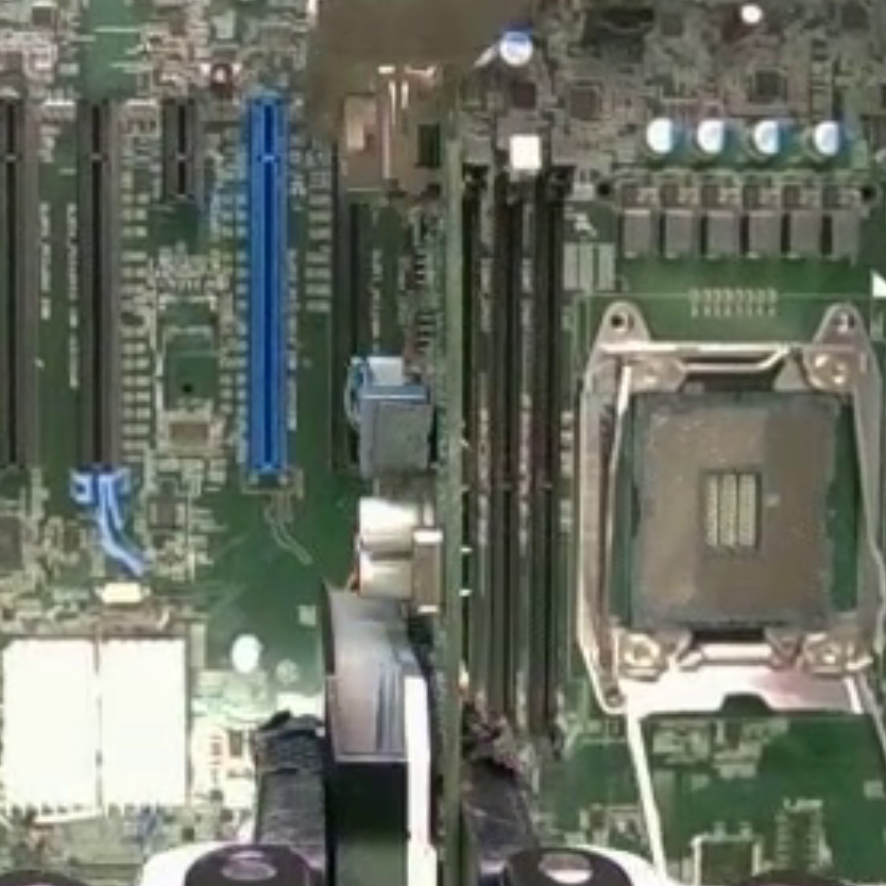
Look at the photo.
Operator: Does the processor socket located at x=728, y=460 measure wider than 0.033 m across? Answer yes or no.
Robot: Yes
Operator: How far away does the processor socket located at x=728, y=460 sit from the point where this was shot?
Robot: About 0.311 m
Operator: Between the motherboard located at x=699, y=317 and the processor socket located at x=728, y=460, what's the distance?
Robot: About 0.036 m
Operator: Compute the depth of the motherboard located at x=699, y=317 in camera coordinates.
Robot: About 0.311 m
